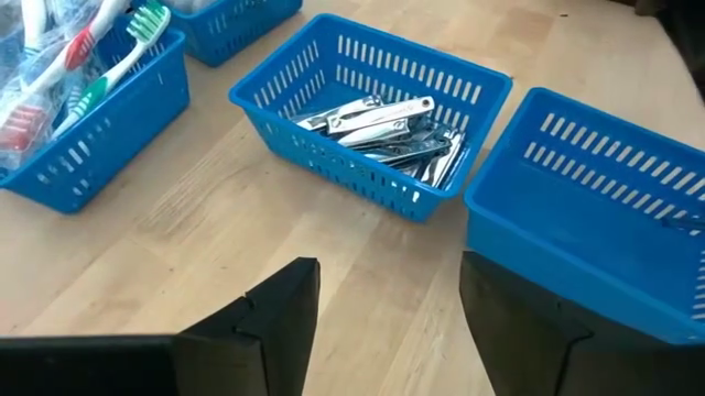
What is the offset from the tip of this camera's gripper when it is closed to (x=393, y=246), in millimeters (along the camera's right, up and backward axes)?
(14, -10, -118)

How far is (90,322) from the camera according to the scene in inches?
7.69

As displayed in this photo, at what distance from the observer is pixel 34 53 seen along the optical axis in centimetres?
22.9

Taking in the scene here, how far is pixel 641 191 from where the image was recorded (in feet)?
0.75

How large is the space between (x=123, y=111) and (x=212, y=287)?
0.440ft

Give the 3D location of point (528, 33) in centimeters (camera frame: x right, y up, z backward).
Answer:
(17.4, 17.0, -35.7)

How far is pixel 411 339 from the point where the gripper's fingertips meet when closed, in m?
0.10

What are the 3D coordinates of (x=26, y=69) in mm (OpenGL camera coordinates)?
(-198, 79, -213)

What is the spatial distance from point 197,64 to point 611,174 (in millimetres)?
341

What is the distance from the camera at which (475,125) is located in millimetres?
259

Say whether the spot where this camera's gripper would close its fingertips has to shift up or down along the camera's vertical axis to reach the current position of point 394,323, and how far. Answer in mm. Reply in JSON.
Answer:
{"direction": "down", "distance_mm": 50}

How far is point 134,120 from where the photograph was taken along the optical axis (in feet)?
0.81

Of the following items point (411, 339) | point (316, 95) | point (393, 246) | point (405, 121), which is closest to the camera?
point (411, 339)

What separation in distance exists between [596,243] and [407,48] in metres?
0.18

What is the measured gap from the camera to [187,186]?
24.9 cm

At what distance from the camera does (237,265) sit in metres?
0.22

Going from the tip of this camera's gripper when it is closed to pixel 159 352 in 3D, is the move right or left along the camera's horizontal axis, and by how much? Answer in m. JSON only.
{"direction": "left", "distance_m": 0.030}

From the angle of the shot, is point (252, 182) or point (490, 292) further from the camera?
point (252, 182)

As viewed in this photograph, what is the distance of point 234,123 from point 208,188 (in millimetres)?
63

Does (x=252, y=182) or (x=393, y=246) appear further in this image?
(x=252, y=182)

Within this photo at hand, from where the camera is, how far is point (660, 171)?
21.5 centimetres

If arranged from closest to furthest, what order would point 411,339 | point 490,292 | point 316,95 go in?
point 490,292 → point 411,339 → point 316,95

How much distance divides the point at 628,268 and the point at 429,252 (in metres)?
0.12

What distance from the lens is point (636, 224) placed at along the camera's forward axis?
0.773 ft

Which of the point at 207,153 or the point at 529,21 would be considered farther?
the point at 529,21

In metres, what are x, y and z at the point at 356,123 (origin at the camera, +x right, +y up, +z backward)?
(0.001, 0.057, -0.260)

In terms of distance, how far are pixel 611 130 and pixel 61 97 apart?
0.34m
